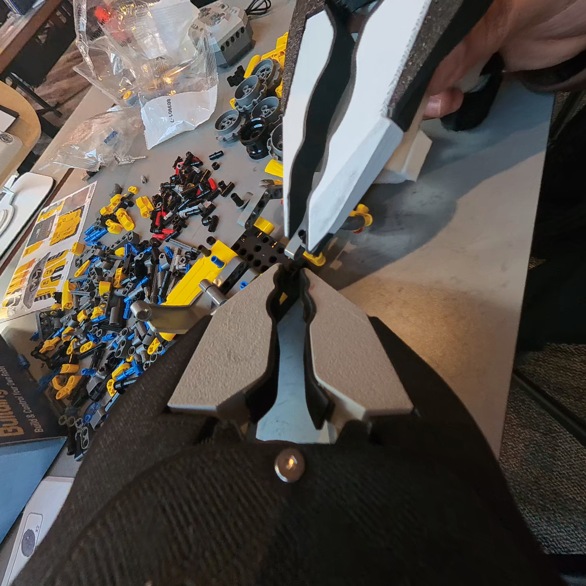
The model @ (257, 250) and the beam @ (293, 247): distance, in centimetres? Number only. 3.6
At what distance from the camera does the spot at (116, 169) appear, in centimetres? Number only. 34.5
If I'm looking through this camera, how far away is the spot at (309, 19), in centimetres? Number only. 11.6
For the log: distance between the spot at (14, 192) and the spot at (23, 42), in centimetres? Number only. 134.6
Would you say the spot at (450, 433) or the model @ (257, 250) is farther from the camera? model @ (257, 250)
